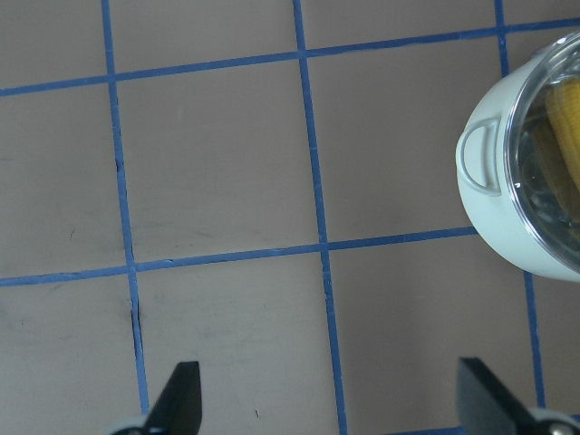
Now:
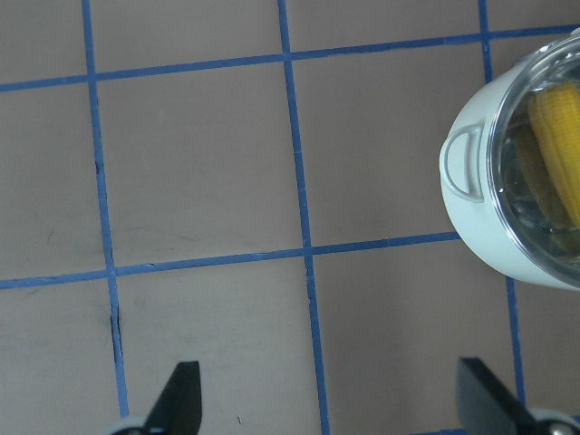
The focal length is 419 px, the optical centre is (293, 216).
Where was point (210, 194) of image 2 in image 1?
[227, 191]
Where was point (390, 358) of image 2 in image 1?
[406, 353]
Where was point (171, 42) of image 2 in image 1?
[188, 41]
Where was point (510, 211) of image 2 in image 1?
[528, 205]
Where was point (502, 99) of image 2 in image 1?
[519, 91]
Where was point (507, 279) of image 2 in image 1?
[524, 274]
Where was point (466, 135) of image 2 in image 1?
[482, 128]
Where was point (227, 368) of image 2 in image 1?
[245, 362]
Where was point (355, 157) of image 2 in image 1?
[371, 153]
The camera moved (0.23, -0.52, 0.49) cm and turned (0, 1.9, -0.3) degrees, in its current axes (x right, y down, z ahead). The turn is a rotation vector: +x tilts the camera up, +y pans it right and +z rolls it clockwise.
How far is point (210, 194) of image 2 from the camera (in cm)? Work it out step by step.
Same point in image 1: (227, 191)
Lens distortion: small
With the camera's turn undone = (227, 191) rotated by (0, -1.9, 0.3) degrees = (213, 190)
Parallax in y = 190 - 194 = -4 px, too small to triangulate
Depth by eye: about 50.7 cm
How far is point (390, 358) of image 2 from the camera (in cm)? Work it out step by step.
Same point in image 1: (406, 353)
Lens distortion: small
With the camera's turn undone = (406, 353) rotated by (0, -1.9, 0.3) degrees = (391, 352)
Parallax in y = 352 - 358 = -6 px, too small to triangulate
Depth by eye: about 50.4 cm
